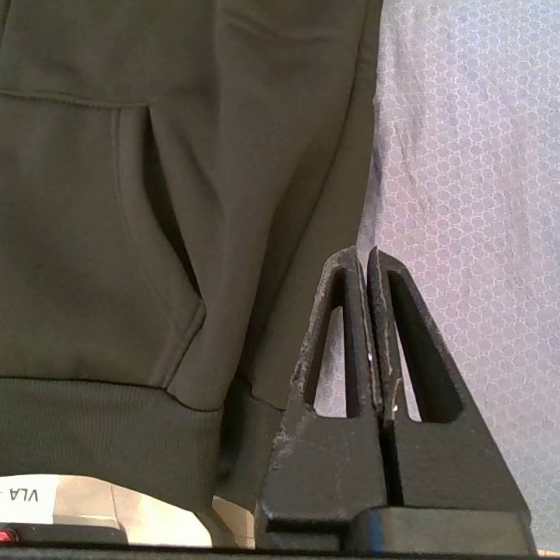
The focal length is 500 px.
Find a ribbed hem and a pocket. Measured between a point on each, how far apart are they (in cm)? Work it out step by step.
Ribbed hem: at (104, 430), depth ≈ 26.0 cm
Pocket: at (80, 306), depth ≈ 26.4 cm
Difference in the image plane ≈ 6.6 cm
Depth difference = 26.4 − 26.0 = 0.4 cm
Straight-line distance = √(difference in the image plane² + depth difference²) = √(6.6² + 0.4²) = 6.6 cm
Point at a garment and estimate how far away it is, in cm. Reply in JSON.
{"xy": [94, 156], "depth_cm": 27.7}
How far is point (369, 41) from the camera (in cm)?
28.8
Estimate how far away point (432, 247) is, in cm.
27.1
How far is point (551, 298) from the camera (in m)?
0.265
